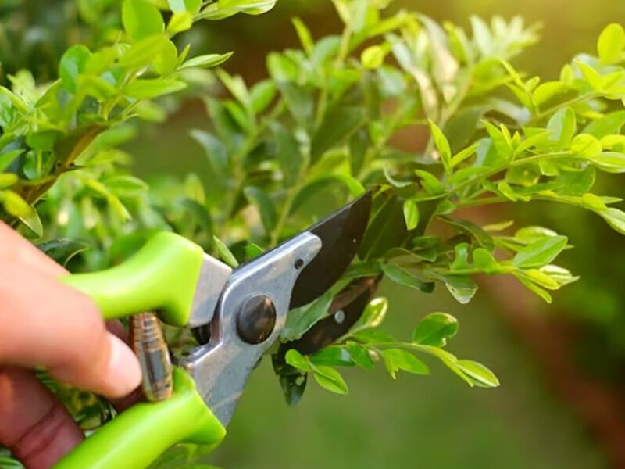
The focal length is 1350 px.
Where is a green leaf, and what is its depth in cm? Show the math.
Location: (287, 154)
Edge pixels: (278, 122), (294, 184)
Apparent size = √((294 − 278)² + (184 − 122)²) = 64 px
Real size ≈ 2.8 cm
Distance from the camera = focal length × real size ÷ apparent size = 1350 × 2.8 ÷ 64 = 59.1 cm
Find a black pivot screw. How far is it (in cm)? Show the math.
Location: (256, 319)
Edge pixels: (249, 343), (262, 295)
Apparent size = √((262 − 249)² + (343 − 295)²) = 50 px
Real size ≈ 1.7 cm
Distance from the camera = focal length × real size ÷ apparent size = 1350 × 1.7 ÷ 50 = 45.9 cm
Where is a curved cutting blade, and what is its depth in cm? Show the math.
Location: (333, 250)
Edge pixels: (296, 307), (369, 191)
Apparent size = √((369 − 296)² + (307 − 191)²) = 137 px
Real size ≈ 4.9 cm
Distance from the camera = focal length × real size ÷ apparent size = 1350 × 4.9 ÷ 137 = 48.3 cm
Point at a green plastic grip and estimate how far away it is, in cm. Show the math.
Location: (147, 281)
Edge pixels: (64, 282), (200, 268)
Apparent size = √((200 − 64)² + (282 − 268)²) = 137 px
Real size ≈ 4.2 cm
Distance from the camera = focal length × real size ÷ apparent size = 1350 × 4.2 ÷ 137 = 41.4 cm
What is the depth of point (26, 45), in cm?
69.2
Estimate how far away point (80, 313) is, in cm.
38.5
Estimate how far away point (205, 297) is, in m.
0.44
